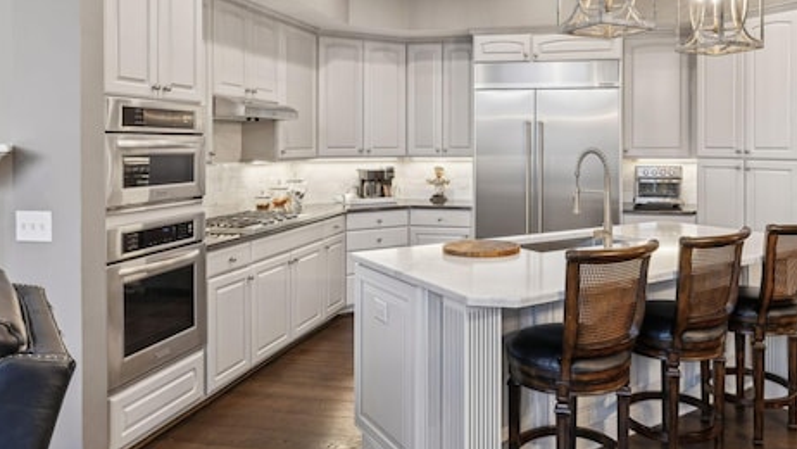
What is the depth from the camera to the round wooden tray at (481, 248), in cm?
284.8
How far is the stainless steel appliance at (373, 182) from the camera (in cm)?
587.1
